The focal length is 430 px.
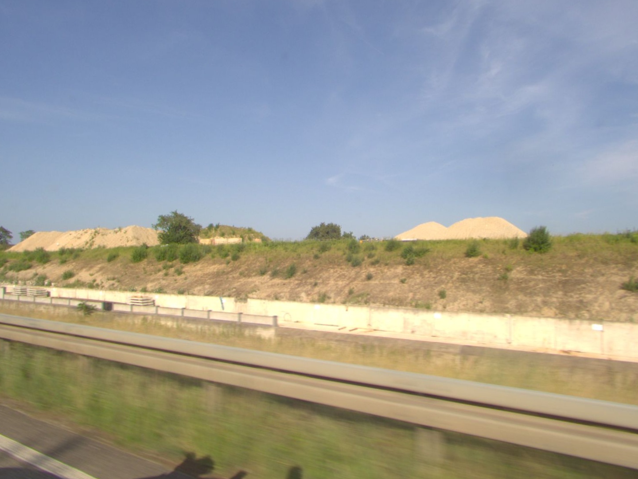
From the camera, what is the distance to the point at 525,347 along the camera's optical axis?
88.3ft

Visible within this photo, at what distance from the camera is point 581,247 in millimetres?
41610

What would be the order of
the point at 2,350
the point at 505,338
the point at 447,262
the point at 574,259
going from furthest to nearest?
the point at 447,262 → the point at 574,259 → the point at 505,338 → the point at 2,350

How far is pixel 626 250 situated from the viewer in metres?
39.5

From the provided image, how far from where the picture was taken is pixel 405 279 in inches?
1749

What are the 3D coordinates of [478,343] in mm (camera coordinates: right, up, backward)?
(10440, -6521, -28242)

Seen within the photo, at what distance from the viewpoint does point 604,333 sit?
24965 mm

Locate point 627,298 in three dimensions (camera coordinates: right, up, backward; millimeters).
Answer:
(23881, -4365, -33358)

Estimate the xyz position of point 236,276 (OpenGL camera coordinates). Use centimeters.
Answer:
(-1066, -472, -5643)

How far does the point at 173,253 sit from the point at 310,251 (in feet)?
79.4

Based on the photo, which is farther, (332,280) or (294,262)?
(294,262)

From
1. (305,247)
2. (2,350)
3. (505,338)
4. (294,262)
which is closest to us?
(2,350)

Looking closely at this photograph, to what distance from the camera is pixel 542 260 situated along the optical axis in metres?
41.5

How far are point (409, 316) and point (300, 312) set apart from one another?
31.1 feet

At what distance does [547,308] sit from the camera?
113 ft

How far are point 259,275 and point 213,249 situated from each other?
1575cm

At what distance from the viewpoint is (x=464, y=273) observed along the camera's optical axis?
43.0m

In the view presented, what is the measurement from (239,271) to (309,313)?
24.2 meters

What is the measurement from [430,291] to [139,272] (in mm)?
46284

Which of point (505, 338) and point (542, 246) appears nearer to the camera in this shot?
point (505, 338)

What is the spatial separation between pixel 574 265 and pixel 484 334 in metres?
17.0

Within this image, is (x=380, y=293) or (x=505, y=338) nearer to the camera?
(x=505, y=338)

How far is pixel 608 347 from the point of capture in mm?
24807
